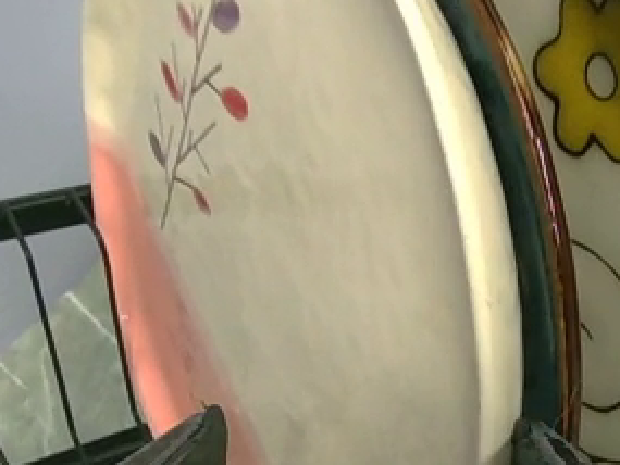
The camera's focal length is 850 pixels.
The real-world distance between the point at 90,187 and the point at 257,392 is approximately thirteen centimetres.
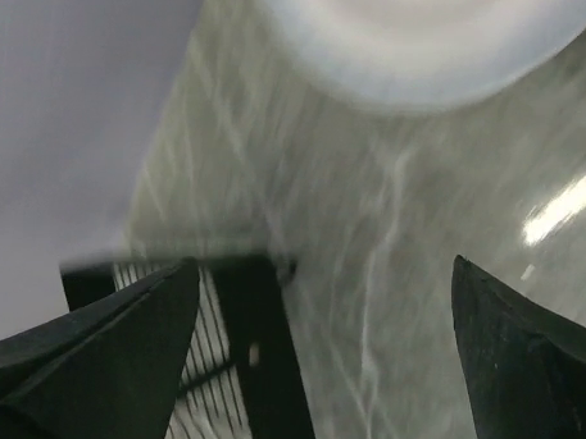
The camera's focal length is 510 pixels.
The real-world distance between the point at 407,280 and the point at 241,266 is approximately eleven centimetres.
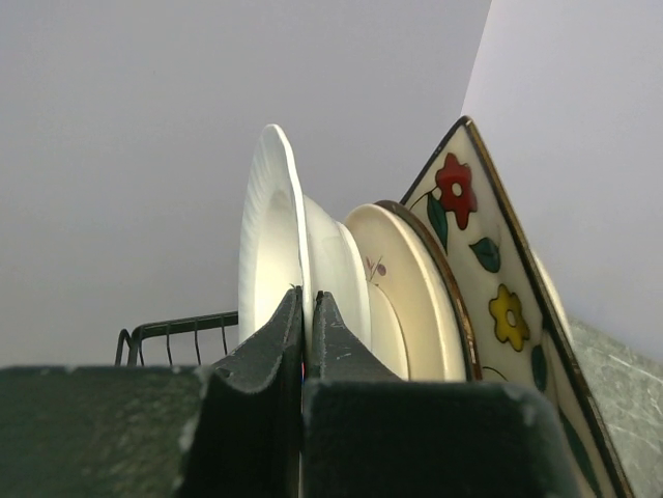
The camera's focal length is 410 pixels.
The real-world distance between the point at 51,26 and the point at 255,70 is approximately sixteen centimetres.
